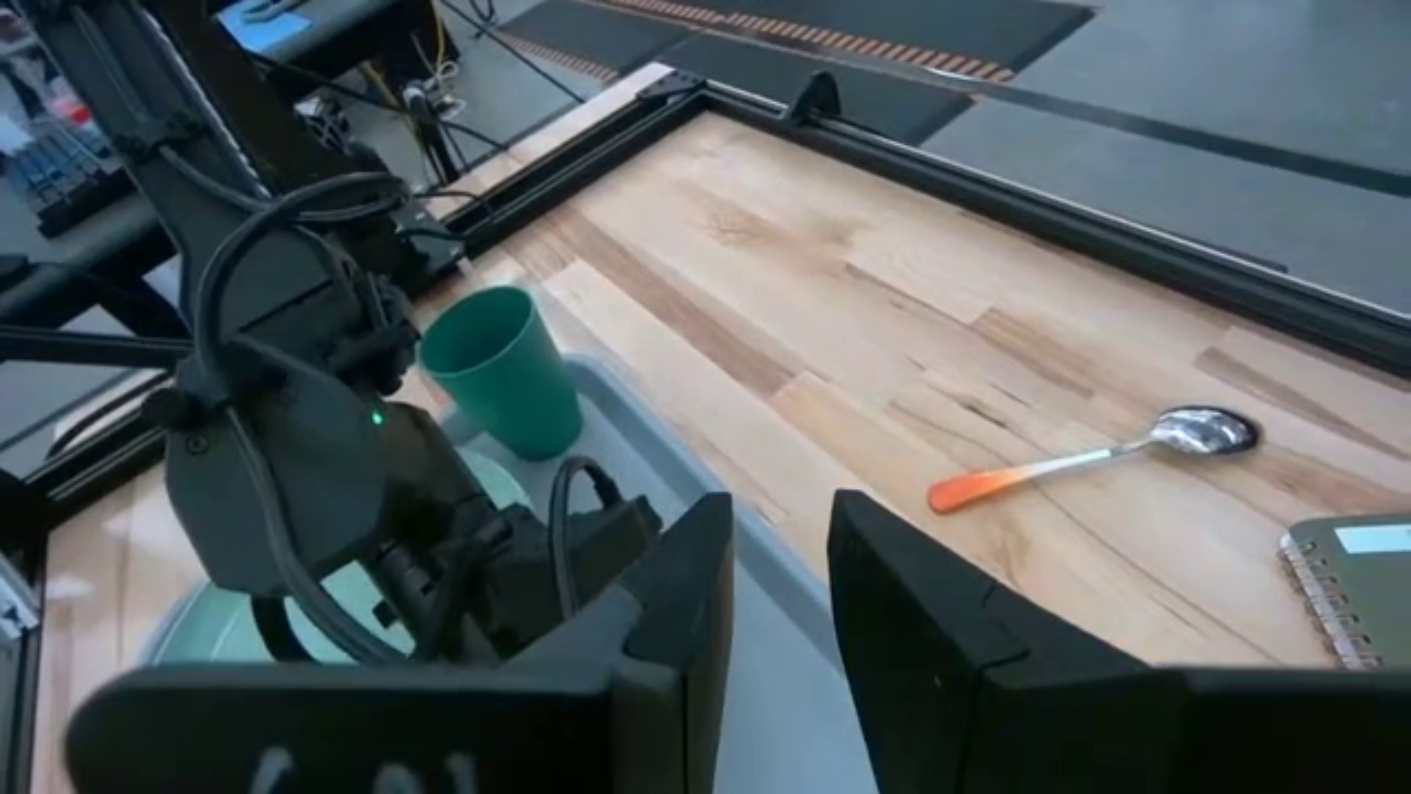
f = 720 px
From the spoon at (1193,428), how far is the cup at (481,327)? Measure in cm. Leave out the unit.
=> 43.2
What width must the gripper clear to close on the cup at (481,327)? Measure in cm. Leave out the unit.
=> 7.1
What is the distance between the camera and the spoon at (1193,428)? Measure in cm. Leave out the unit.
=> 37.2
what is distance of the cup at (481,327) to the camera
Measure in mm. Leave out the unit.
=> 488
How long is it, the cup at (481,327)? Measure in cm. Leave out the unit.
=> 12.2
